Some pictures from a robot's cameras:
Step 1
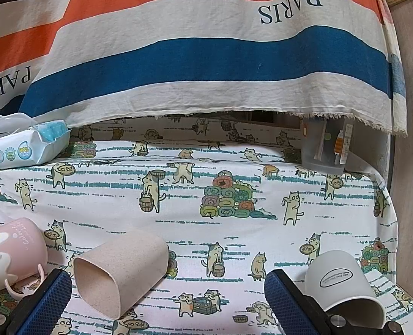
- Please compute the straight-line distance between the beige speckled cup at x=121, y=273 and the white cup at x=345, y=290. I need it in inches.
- 8.4 in
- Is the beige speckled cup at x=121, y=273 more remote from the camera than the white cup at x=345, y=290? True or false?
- true
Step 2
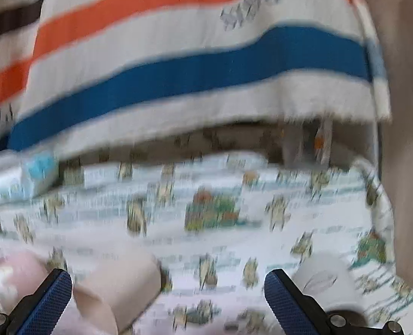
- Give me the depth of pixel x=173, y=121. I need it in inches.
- 12.7 in
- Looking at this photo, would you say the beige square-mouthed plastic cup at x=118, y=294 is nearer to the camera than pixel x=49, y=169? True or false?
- true
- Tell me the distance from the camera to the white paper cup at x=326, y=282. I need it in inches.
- 7.3 in
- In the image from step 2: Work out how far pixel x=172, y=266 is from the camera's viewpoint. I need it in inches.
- 12.4 in
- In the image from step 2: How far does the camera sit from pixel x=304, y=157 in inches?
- 12.4 in
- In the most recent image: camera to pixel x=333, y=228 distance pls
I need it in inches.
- 13.1 in
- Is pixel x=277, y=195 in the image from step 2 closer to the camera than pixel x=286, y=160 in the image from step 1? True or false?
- true
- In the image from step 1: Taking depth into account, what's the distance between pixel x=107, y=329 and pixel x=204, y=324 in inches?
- 4.1 in
